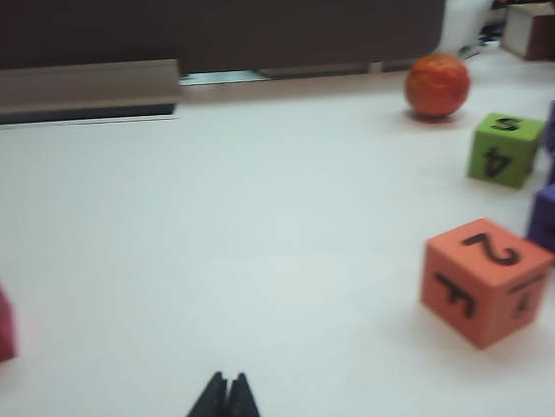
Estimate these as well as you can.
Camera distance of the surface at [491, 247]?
approximately 26.8 cm
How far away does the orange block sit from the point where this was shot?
approximately 24.4 cm
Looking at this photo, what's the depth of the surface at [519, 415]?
approximately 23.2 cm
